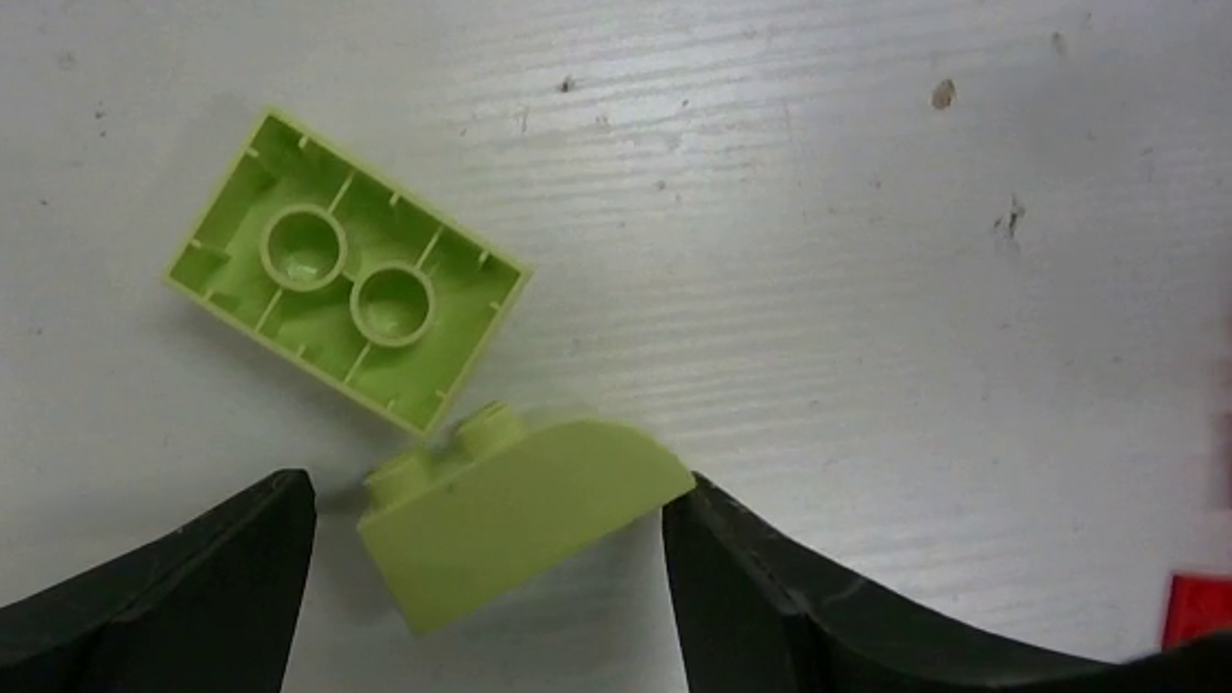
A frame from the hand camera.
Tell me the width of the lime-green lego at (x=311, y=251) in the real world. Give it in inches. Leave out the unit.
1.2
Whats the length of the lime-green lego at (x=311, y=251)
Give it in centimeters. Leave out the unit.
4.5
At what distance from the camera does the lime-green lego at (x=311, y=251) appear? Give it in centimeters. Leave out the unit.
13.5
